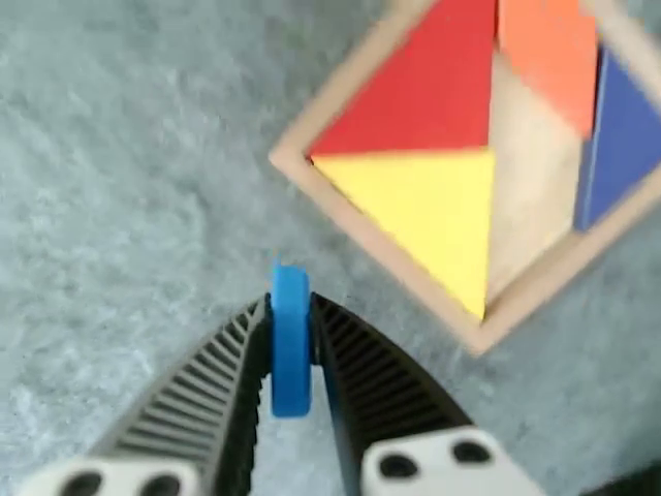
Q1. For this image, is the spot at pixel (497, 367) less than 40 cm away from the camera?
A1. Yes

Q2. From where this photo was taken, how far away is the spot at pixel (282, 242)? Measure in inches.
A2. 7.6 in

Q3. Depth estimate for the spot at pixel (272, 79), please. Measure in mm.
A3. 174 mm

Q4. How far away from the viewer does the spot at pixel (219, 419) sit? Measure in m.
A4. 0.084 m

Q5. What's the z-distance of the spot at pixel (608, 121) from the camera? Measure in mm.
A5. 165 mm

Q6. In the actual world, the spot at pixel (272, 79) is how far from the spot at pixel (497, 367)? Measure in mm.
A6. 153 mm

